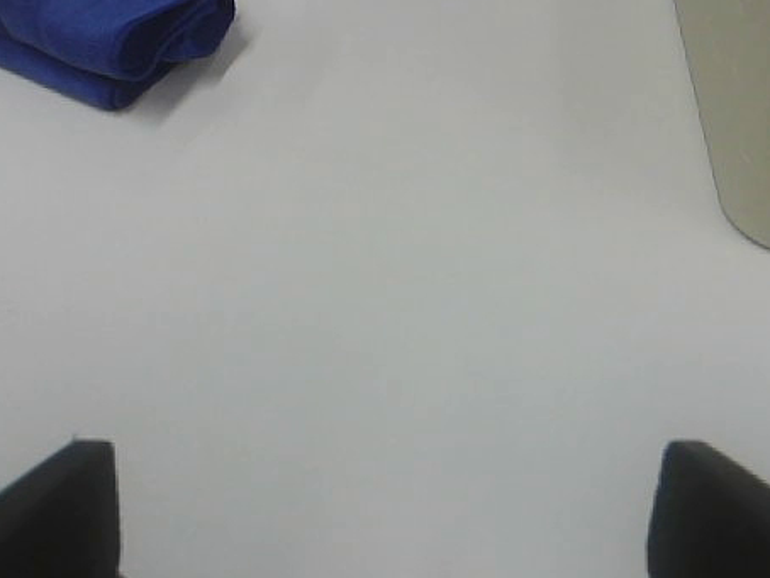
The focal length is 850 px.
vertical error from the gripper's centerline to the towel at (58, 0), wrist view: Up by 2.0 in
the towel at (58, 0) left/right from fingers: Left by 6.4 in
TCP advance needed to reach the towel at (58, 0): 14.5 in
